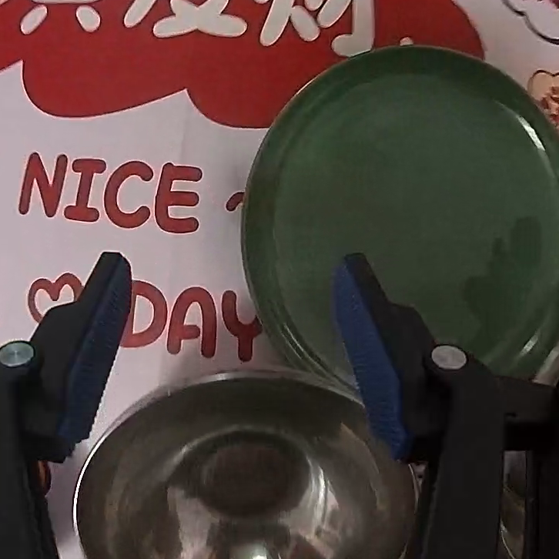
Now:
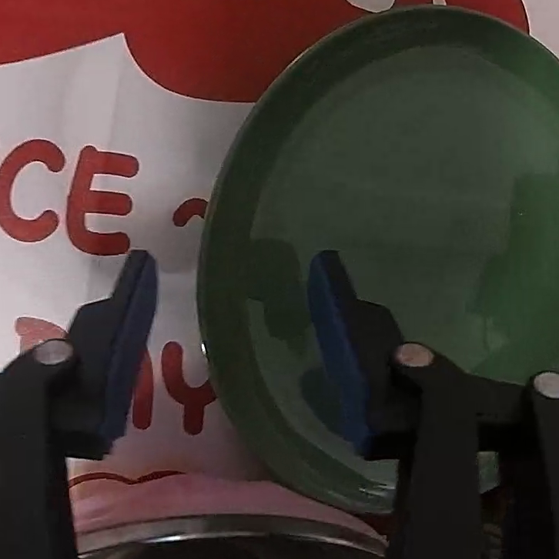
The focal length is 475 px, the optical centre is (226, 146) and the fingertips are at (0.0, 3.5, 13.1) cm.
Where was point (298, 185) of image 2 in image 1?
[304, 176]
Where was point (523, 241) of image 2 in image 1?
[494, 215]
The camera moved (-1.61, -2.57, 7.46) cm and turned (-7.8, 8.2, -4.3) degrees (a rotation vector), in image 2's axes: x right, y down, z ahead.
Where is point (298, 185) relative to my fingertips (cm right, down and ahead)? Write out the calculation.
Match in image 1: (304, 176)
Lens distortion: small
Corrected for the turn = (304, 176) rotated by (7.8, -8.2, 4.3) degrees = (235, 114)
Disparity in y = 114 - 185 = -71 px
Pixels from centre = 114 - 146 = -32 px
Depth = (focal length * move down - pixels from centre * move ahead) / disparity = (475 * (-2.57) - (-32) * 7.46) / (-71) = (-1220.75 - (-238.72)) / (-71) = -982.03 / (-71) = 13.8 cm
Right of the camera = (x - centre x) * depth / focal length = (298 - 226) * 13.8 / 475 = 2.1 cm
Down from the camera = (y - centre y) * depth / focal length = (185 - 146) * 13.8 / 475 = 1.1 cm
Offset = (right, down, depth) - fingertips = (2.1, 1.1, 13.8) - (0.0, 3.5, 13.1) = (2.1, -2.4, 0.7) cm
Between the fingers? no
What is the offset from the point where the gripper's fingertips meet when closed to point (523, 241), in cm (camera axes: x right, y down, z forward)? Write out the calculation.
Match in image 1: (494, 215)
Lens distortion: too large to triangulate
Estimated depth: about 14.8 cm
Right of the camera: about 11.0 cm
Down from the camera: about 3.5 cm
Offset = (right, down, depth) - fingertips = (11.0, 3.5, 14.8) - (0.0, 3.5, 13.1) = (11.0, 0.0, 1.7) cm
Between the fingers? no
